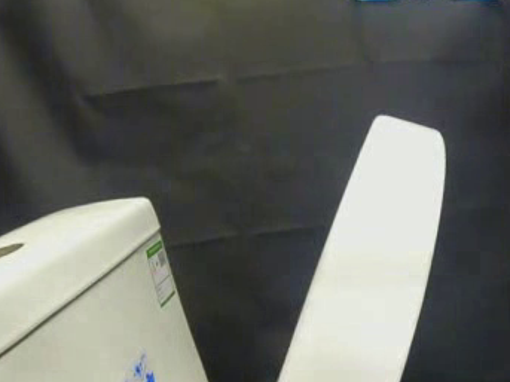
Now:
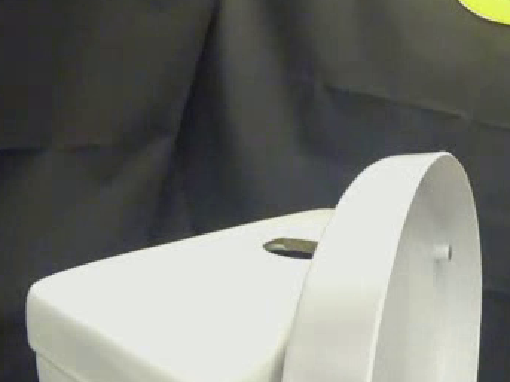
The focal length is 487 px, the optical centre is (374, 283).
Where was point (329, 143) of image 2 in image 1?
[105, 147]
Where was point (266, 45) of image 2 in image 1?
[22, 77]
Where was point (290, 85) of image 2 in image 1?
[53, 106]
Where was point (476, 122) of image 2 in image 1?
[234, 79]
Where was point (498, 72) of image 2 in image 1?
[235, 27]
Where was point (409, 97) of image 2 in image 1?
[160, 78]
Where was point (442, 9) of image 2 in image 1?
out of view
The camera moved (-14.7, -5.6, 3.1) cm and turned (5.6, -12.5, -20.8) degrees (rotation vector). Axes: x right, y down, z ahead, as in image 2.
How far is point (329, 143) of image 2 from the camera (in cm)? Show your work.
In image 1: (105, 147)
Lens distortion: too large to triangulate
Depth ≈ 106.2 cm
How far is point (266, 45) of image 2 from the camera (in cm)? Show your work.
In image 1: (22, 77)
Lens distortion: too large to triangulate
Depth ≈ 100.5 cm
